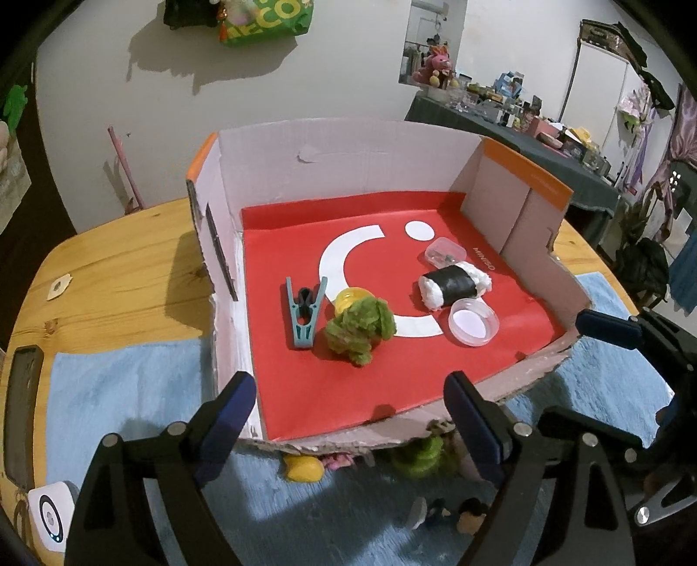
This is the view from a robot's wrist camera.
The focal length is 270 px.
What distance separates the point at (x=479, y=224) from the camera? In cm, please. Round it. 28 centimetres
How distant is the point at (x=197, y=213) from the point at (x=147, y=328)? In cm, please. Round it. 14 centimetres
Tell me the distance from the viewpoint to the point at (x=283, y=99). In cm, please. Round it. 87 centimetres
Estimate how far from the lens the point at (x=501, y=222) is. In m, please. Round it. 0.25 metres
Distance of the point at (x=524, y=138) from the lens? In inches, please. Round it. 31 inches
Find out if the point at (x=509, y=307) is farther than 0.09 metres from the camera Yes
